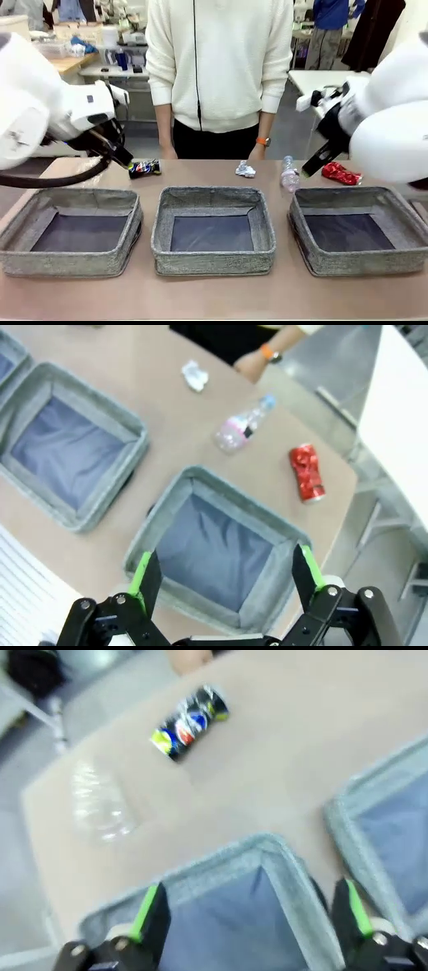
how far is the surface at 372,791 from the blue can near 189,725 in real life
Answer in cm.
24.9 centimetres.
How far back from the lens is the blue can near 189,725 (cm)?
38.0 centimetres.
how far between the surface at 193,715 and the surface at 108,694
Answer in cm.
146.8 centimetres.
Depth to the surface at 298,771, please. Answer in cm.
38.0 centimetres.
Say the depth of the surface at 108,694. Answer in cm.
159.9 centimetres.
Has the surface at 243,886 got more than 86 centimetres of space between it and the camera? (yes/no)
No.
